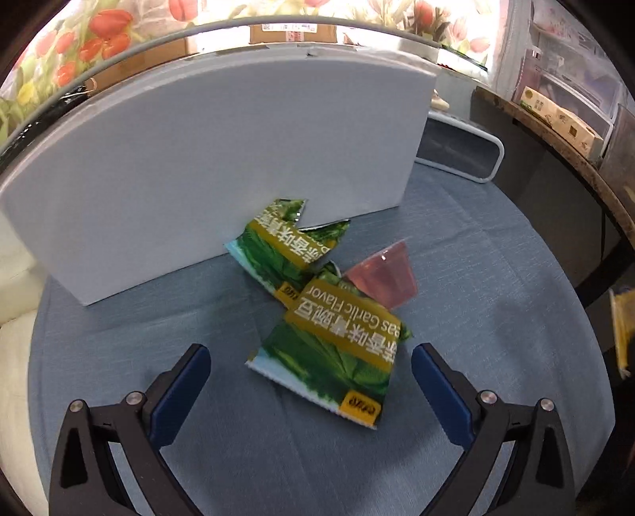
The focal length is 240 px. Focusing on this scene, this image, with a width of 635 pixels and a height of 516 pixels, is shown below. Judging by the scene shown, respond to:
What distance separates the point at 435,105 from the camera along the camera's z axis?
0.228 metres

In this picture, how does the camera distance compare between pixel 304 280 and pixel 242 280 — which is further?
pixel 242 280

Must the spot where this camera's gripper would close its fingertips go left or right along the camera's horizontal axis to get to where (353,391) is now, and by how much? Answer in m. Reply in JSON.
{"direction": "right", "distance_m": 0.018}

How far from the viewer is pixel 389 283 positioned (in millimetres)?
128

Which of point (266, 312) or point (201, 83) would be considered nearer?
point (201, 83)

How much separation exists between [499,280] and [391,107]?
15.7cm

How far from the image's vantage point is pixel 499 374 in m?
0.118

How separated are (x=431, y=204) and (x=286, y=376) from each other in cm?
19.8

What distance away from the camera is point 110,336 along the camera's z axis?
121 mm

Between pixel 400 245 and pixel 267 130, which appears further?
pixel 400 245

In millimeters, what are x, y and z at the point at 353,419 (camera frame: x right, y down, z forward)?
(19, 67, 97)

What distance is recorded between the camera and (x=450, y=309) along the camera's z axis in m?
0.145

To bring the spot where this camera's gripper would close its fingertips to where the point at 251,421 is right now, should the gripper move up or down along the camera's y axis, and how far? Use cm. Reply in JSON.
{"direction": "down", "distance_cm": 4.0}

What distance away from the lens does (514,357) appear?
0.405ft

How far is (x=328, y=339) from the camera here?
0.364 ft

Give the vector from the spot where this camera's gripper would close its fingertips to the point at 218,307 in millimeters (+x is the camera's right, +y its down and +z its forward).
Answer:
(-58, -15, 10)

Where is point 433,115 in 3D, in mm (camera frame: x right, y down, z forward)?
(132, -174, 202)

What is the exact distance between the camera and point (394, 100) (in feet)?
0.374

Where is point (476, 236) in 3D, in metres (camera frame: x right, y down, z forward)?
(0.151, -0.035, 0.188)

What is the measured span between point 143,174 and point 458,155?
12.06 inches

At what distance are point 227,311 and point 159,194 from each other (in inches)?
3.09

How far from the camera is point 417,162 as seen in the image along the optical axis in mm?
255

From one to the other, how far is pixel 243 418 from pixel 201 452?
0.032 metres

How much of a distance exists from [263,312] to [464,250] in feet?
0.543

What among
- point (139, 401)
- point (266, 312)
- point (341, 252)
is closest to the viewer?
point (139, 401)

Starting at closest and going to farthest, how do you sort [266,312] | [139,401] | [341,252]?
[139,401]
[266,312]
[341,252]

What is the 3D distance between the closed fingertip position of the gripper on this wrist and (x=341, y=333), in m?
0.025
